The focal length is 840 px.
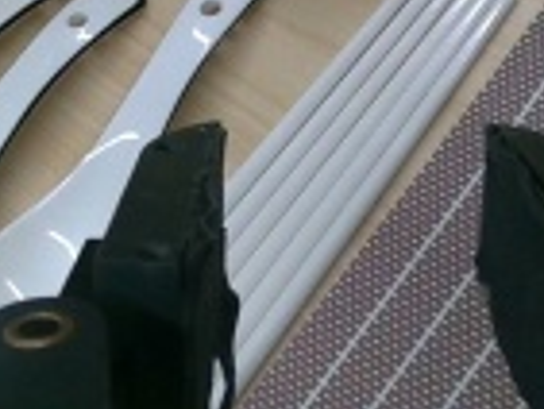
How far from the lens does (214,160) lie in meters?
0.09

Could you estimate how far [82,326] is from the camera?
0.230ft

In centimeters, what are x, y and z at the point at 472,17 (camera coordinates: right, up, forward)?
(5.2, 4.8, 21.3)

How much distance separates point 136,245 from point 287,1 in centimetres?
16.9

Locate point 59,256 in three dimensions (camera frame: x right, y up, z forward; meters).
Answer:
(-0.054, -0.013, 0.214)

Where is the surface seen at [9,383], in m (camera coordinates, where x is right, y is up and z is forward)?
(-0.019, -0.013, 0.064)

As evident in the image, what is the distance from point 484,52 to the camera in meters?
0.21

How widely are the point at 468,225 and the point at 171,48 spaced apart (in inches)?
3.56

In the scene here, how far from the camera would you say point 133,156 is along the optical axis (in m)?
0.22

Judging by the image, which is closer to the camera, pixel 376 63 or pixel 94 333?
pixel 94 333

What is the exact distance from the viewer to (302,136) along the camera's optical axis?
21.5 centimetres

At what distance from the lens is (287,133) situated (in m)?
0.22

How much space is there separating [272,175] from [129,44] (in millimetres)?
63

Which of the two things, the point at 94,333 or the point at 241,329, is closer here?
the point at 94,333

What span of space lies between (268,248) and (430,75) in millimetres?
60

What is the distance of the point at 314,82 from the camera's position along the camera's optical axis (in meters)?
0.22

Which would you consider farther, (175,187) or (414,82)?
(414,82)

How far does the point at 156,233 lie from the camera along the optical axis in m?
0.08

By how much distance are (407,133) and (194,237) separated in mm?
139

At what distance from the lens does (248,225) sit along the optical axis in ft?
0.70

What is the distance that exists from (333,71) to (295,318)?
6.4 centimetres
